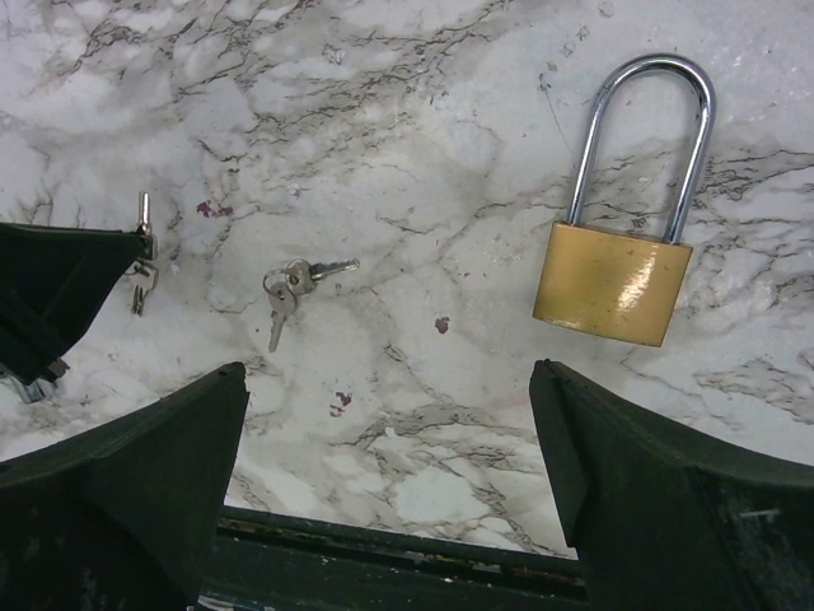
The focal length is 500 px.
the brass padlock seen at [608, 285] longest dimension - 11.5 cm.
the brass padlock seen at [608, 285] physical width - 4.6 cm.
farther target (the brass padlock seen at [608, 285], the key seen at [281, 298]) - The key.
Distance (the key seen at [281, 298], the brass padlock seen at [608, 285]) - 17.3 cm.
